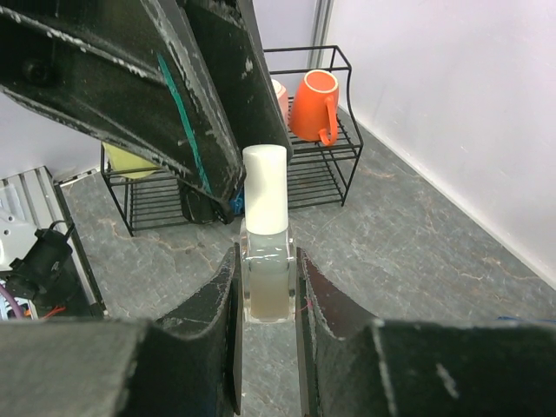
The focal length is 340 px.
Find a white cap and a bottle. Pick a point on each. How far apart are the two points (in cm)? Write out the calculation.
White cap: pixel (265, 161), depth ≈ 11.4 cm
Bottle: pixel (269, 273), depth ≈ 12.1 cm
Gap across the image ≈ 3.9 cm
Depth gap = 12.1 - 11.4 = 0.7 cm
Distance = √(gap across the image² + depth gap²) = √(3.9² + 0.7²) = 4.0 cm
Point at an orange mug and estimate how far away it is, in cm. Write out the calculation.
Position in the image: (314, 122)
Edges: (313, 140), (314, 69)
Size in pixels = √((314 - 313)² + (140 - 69)²) = 71 px
Physical size ≈ 12.1 cm
Depth = focal length · physical size / size in pixels = 340 · 12.1 / 71 = 57.9 cm
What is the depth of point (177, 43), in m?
0.089
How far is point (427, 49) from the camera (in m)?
0.684
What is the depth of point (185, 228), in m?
0.655
